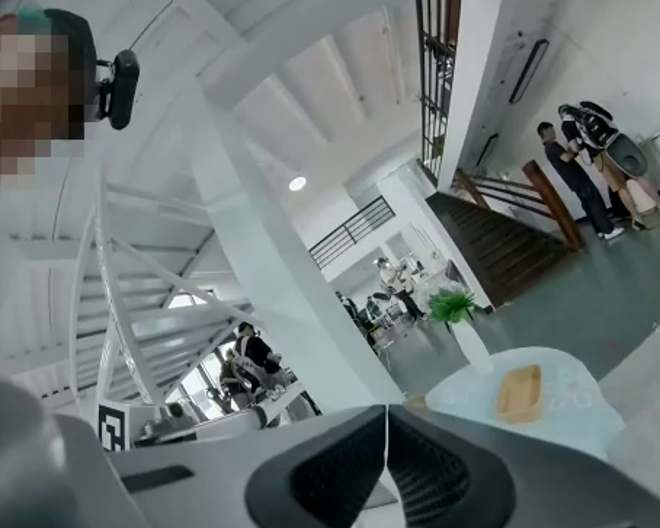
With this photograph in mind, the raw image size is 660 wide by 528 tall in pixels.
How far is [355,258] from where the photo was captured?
639.9 cm

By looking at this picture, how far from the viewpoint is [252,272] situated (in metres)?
0.835

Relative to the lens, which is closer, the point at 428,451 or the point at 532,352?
the point at 428,451

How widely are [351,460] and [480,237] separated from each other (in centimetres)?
401.1

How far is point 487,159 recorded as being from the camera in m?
3.987

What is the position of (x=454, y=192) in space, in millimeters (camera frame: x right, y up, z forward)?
(3165, 1989, 5133)

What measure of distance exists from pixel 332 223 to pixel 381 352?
14.065 ft

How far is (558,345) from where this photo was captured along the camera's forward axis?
0.837 metres

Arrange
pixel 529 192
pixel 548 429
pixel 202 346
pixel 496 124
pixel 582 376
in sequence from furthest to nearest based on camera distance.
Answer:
pixel 496 124
pixel 529 192
pixel 202 346
pixel 582 376
pixel 548 429

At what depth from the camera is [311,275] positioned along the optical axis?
0.894 meters

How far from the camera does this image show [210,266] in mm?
6354

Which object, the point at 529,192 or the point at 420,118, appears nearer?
the point at 529,192

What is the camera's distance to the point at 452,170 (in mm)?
4187

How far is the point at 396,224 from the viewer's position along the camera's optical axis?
6076mm

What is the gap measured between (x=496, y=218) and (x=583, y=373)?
3.927 m

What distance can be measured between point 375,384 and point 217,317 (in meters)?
0.711

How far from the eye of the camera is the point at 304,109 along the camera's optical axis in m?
5.354

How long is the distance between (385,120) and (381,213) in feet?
10.009

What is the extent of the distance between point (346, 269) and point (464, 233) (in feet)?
11.788

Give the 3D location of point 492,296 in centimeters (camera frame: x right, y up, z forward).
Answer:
(183.5, -33.0, 205.3)

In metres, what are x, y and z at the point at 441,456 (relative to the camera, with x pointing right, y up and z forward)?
(0.035, -0.066, 0.052)

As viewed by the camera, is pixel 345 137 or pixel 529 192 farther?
pixel 345 137

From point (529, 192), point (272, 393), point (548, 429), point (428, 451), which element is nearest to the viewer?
point (428, 451)
